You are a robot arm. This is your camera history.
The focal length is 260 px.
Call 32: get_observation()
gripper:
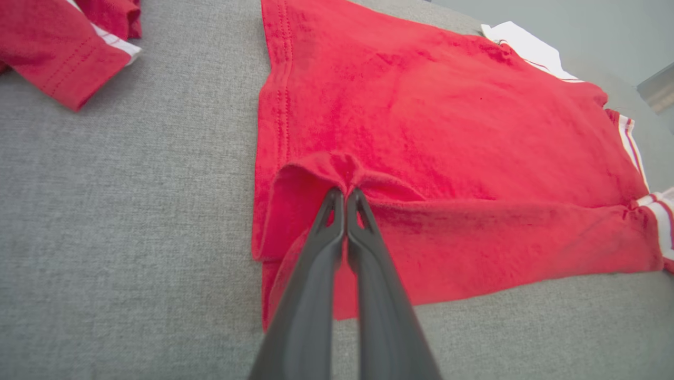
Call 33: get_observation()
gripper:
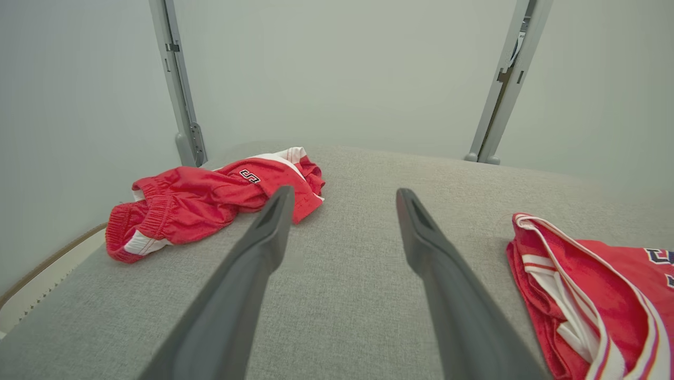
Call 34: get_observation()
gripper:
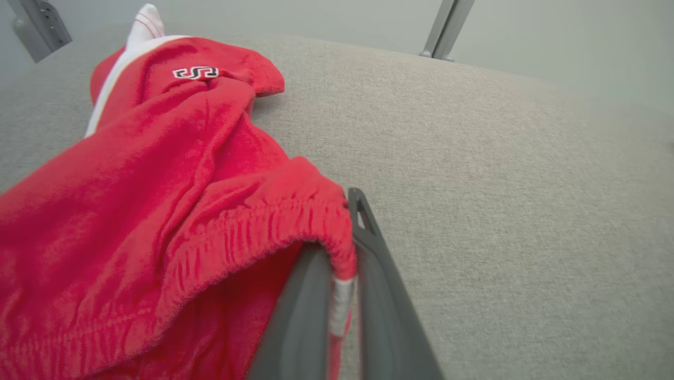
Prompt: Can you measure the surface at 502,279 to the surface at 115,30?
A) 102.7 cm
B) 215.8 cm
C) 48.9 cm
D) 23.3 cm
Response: C

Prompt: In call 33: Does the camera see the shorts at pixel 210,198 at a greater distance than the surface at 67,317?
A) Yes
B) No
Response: A

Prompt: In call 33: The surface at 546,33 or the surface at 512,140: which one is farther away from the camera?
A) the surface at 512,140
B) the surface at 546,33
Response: A

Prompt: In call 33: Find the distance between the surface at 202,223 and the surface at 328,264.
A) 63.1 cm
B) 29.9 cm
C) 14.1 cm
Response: C

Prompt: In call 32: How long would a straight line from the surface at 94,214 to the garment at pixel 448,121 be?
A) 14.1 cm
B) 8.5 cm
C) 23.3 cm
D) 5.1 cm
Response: C

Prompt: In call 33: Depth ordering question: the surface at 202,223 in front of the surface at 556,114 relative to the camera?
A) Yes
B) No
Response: A

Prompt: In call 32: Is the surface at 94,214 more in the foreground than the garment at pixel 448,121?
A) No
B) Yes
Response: B

